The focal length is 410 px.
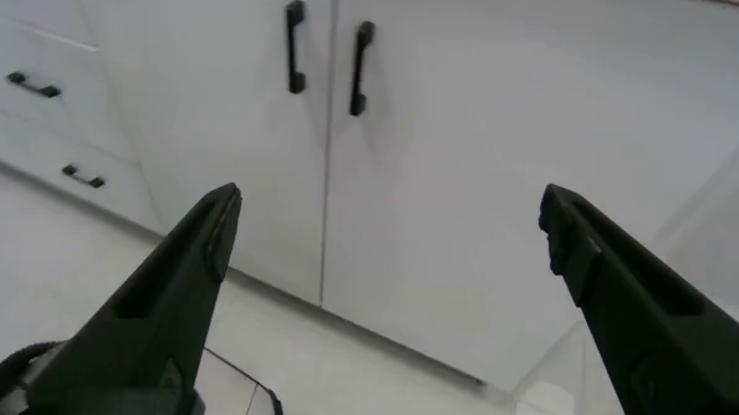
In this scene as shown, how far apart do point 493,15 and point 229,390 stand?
79.0 centimetres

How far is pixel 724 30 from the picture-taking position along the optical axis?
0.292 metres

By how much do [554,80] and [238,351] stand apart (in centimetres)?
77.7

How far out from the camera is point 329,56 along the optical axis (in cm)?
44.9

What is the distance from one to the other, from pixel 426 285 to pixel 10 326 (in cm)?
89.4

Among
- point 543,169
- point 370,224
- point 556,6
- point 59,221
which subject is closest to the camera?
point 556,6

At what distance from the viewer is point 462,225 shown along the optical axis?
1.697 feet

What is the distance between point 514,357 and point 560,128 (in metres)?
0.407

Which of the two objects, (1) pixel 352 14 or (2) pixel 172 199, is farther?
(2) pixel 172 199

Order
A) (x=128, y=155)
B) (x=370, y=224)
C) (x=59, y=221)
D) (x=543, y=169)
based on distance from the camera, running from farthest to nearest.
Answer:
1. (x=59, y=221)
2. (x=128, y=155)
3. (x=370, y=224)
4. (x=543, y=169)

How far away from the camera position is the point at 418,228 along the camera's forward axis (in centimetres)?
55.6

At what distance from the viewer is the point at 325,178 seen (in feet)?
1.893

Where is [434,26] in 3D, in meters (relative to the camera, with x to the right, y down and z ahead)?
(0.060, -0.168, 0.377)

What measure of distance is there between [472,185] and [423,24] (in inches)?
7.32

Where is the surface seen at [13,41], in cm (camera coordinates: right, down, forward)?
(-62.6, -29.3, 70.1)

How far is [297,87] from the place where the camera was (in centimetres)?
47.3

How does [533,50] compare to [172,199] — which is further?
[172,199]

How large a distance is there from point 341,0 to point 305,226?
368mm

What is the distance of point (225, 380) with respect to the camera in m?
0.807

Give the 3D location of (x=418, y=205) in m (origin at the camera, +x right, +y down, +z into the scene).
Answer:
(0.063, -0.002, 0.529)

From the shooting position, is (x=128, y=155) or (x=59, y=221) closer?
(x=128, y=155)

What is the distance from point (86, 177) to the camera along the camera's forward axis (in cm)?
90.5

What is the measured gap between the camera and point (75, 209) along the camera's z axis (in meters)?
1.043
